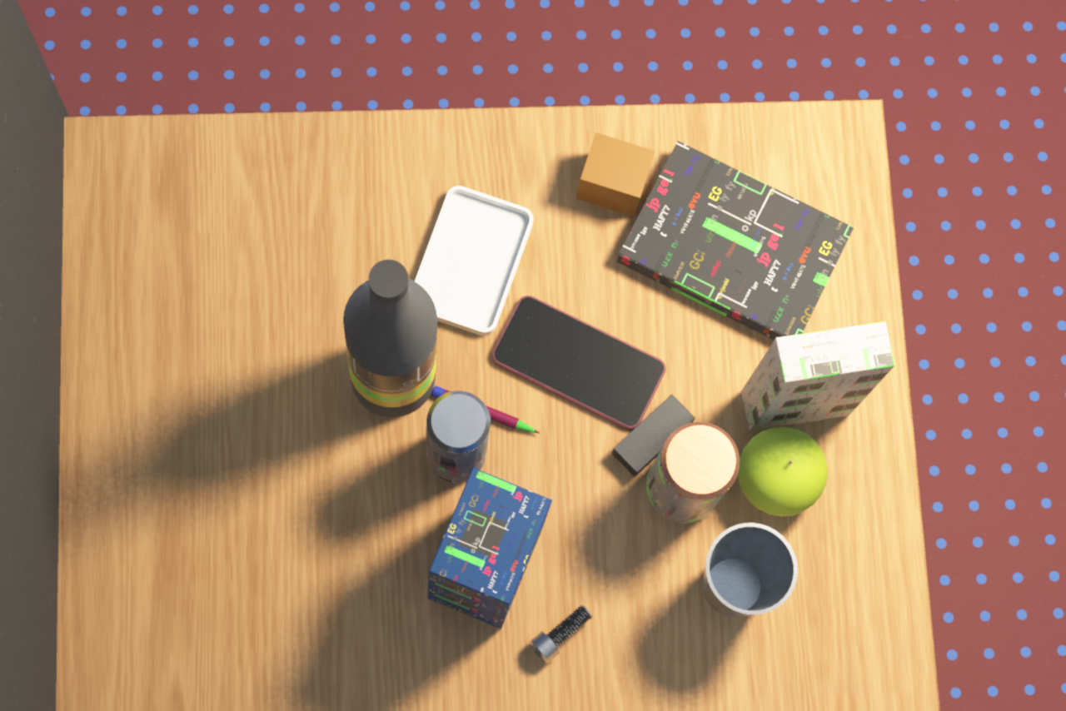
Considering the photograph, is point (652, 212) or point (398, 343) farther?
point (652, 212)

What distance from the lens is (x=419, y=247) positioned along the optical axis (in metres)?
1.847

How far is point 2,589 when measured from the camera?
59.46 inches

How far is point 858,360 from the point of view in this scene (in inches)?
65.04

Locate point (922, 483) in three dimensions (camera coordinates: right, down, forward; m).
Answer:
(0.487, 0.160, 2.540)

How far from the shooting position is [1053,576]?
8.267 feet

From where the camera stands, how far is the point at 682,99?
2.653 metres

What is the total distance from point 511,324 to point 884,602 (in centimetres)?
41.2

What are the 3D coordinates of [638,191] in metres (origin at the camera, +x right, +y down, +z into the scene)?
(0.094, -0.147, 1.816)

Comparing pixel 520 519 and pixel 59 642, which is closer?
pixel 520 519

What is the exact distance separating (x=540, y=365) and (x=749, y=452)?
20.4 cm

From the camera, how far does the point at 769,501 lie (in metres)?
1.750

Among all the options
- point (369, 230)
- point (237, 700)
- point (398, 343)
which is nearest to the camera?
point (398, 343)

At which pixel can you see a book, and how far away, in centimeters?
[734, 244], 183.9 centimeters

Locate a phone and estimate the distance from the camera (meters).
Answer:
(579,362), 1.820 meters

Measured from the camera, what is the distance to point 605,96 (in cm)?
264.8

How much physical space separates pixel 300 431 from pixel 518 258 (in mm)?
250

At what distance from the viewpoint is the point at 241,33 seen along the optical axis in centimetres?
264.2

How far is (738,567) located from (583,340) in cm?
24.4
